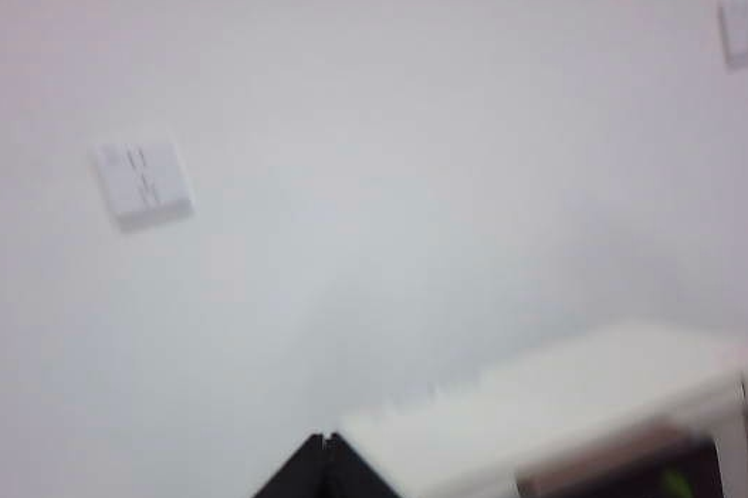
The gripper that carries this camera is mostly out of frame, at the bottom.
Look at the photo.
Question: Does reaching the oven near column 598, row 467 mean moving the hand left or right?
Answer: From what I can see, right.

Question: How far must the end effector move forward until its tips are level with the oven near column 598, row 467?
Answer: Approx. 12.7 inches.

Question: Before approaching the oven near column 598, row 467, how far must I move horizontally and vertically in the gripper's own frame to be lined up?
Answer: It's 8.2 inches right and 8.1 inches down in the gripper's frame.

